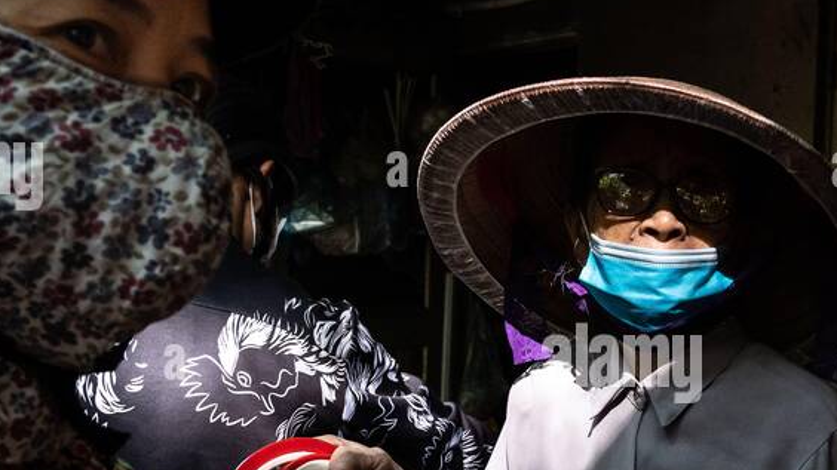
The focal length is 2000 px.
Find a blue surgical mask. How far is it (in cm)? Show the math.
Pixel: (653, 283)
Edge pixels: (578, 277), (729, 291)
Apparent span = sqrt((729 - 578)**2 + (291 - 277)**2) = 152 px
Actual span ~ 14.0 cm
Distance = focal length * actual span / apparent span = 2000 * 14.0 / 152 = 184.2 cm
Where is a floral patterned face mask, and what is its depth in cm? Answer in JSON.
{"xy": [45, 208], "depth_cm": 103.0}
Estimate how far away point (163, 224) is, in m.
1.050
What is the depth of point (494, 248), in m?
2.091
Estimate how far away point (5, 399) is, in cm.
105.2
